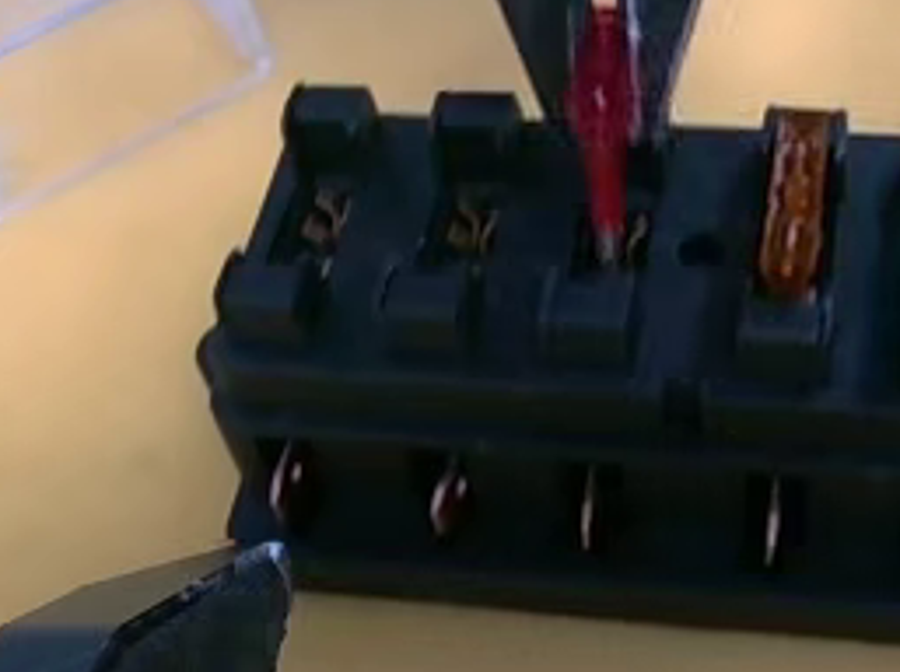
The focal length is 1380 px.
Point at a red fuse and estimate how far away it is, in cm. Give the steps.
Pixel: (600, 106)
Edges: (602, 8), (602, 260)
Apparent size = 260 - 8 = 252 px
Real size ≈ 2.3 cm
Depth = focal length × real size / apparent size = 1380 × 2.3 / 252 = 12.6 cm
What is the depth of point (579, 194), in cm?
13.4
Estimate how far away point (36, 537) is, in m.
0.153
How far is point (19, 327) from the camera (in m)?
0.170
